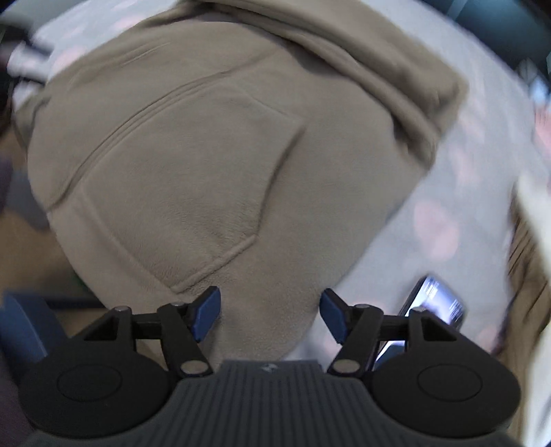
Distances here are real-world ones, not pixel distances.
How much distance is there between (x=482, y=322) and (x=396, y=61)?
0.34 meters

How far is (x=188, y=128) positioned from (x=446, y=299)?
0.30 meters

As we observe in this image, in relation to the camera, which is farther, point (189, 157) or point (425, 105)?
point (425, 105)

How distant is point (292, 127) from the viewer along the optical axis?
0.789 feet

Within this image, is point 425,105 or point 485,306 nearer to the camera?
point 485,306

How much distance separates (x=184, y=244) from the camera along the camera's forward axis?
0.19 m

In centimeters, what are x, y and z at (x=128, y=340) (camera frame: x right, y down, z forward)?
(-4.4, 3.4, 6.6)

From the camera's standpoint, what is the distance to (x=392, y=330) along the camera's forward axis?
0.271 feet

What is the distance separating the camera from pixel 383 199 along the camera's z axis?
0.23 m

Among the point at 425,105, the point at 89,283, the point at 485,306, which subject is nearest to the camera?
the point at 89,283

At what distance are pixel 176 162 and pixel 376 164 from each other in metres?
0.19

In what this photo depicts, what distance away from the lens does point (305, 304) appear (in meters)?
0.19

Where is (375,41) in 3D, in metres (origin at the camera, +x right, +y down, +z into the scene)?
(0.139, -0.254, 0.256)

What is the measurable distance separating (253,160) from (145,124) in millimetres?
120

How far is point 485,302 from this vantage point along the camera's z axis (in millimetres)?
220

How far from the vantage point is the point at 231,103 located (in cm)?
24.6

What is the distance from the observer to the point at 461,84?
0.27 m

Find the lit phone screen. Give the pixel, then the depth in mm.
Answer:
(436,306), 204 mm
